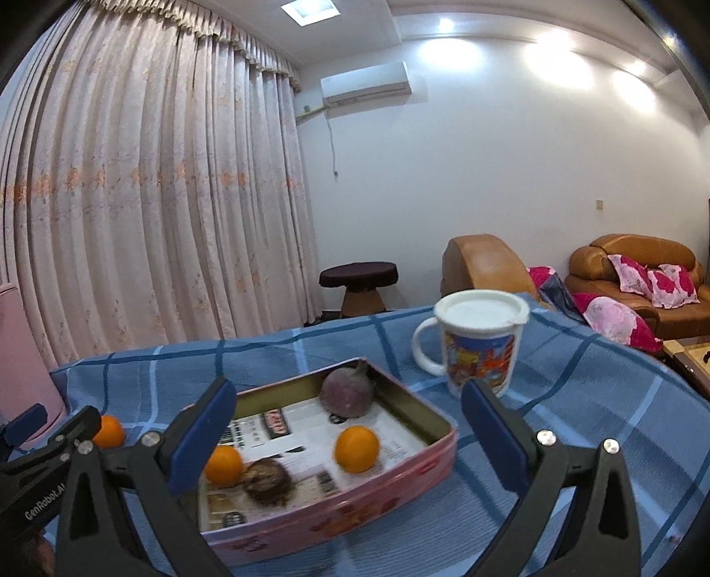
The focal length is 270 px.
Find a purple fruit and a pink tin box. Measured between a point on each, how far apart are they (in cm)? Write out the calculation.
Purple fruit: at (349, 391), depth ≈ 24.3 cm
Pink tin box: at (279, 421), depth ≈ 25.7 cm
Offset across the image ≈ 8.2 cm
Depth offset = 25.7 − 24.3 = 1.4 cm
Distance = √(offset across the image² + depth offset²) = √(8.2² + 1.4²) = 8.3 cm
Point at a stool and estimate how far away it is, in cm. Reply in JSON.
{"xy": [360, 279], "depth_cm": 198.5}
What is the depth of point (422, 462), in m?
0.150
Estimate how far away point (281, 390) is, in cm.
26.1
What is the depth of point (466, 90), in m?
1.702
